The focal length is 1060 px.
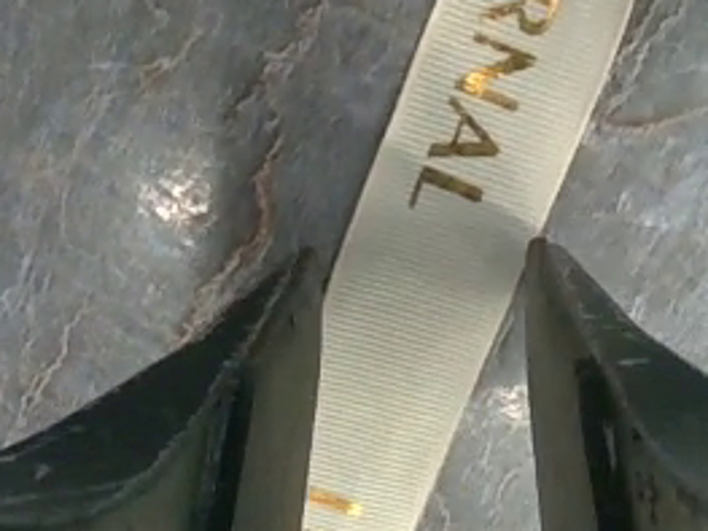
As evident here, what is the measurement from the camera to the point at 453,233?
0.152 meters

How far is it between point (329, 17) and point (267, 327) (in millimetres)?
48

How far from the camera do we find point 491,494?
0.167 m

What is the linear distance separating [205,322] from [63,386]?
0.024m

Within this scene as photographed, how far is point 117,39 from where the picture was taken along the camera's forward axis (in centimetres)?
14.4

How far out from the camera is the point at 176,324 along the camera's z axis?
0.158m

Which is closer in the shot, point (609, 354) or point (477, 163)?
point (609, 354)

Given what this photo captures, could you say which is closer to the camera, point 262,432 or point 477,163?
point 262,432

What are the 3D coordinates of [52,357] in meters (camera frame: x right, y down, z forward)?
(-0.044, 0.013, 0.160)

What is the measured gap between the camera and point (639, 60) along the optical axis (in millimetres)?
143

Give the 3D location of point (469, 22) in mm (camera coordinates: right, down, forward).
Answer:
(16, -33, 141)

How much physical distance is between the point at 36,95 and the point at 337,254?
47 millimetres

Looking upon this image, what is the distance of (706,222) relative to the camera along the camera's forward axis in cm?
15.1

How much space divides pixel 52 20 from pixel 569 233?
3.07 inches

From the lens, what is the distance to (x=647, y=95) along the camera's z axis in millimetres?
145

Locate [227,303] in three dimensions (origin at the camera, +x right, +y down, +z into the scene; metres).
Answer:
(-0.018, 0.005, 0.157)

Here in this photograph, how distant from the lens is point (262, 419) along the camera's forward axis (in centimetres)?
9.3

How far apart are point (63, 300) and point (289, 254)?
0.033 m

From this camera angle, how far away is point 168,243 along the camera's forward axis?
6.05 inches
